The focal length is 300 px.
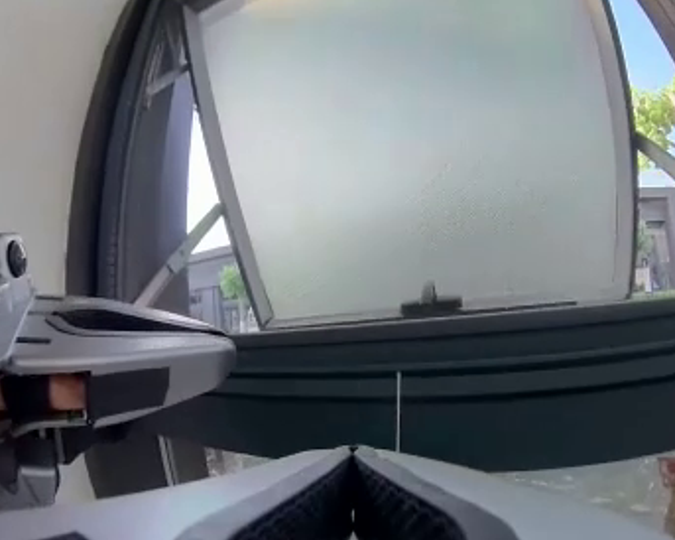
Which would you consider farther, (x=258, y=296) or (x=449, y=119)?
(x=258, y=296)

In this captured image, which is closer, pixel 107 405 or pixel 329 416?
pixel 107 405

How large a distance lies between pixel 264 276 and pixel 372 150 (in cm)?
35.9

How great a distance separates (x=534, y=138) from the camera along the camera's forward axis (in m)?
0.446

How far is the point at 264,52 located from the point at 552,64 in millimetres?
540

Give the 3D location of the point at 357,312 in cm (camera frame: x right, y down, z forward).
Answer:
(4.1, 9.0, 62.5)

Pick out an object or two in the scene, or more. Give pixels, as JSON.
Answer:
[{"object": "thin cord", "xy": [398, 401]}]

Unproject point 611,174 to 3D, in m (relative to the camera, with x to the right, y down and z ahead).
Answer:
(0.484, -0.185, 0.409)

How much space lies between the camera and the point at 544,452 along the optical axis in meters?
0.176

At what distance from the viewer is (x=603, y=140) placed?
1.315ft

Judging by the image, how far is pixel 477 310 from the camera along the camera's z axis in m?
0.531

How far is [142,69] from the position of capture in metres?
0.438

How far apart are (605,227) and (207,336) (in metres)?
0.636

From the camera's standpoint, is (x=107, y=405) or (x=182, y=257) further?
(x=182, y=257)

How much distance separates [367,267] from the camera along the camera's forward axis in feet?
1.961

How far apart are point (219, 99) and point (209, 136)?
0.091m

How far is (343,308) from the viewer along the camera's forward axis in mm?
636

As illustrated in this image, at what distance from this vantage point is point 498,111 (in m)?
0.455
